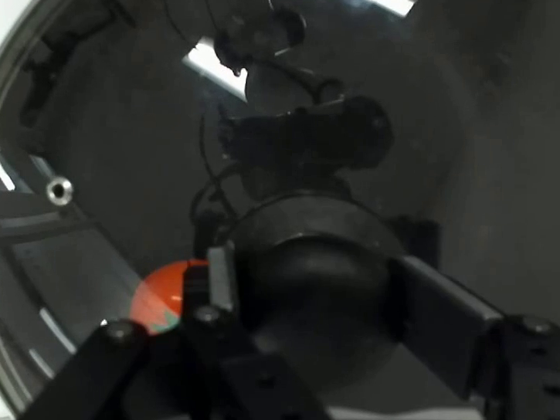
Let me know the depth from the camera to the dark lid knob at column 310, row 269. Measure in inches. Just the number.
6.1
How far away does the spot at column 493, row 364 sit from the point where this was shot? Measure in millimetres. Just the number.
108
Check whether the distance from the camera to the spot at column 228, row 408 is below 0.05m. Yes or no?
no
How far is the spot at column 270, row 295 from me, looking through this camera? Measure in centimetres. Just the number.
15.4
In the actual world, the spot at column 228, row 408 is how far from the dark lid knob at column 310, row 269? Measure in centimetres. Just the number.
6.2
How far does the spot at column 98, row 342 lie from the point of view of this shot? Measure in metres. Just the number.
0.110
